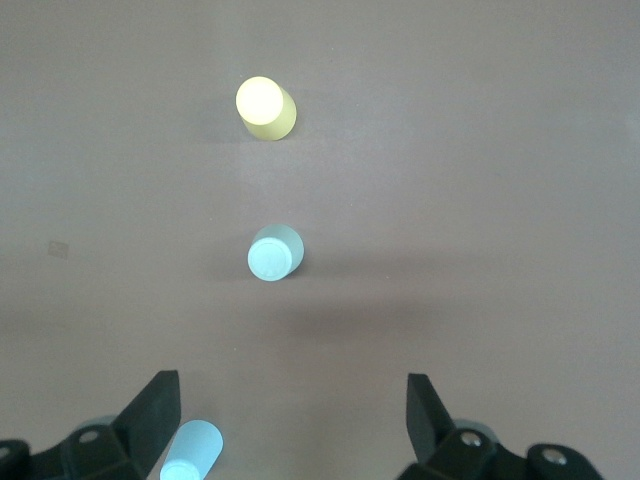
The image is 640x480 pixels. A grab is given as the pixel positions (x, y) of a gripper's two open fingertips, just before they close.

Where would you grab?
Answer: [[242, 131], [290, 89]]

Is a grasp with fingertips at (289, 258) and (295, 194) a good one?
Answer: No

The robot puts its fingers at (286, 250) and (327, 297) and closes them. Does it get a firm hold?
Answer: No

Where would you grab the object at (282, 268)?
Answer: [[253, 233], [299, 271]]

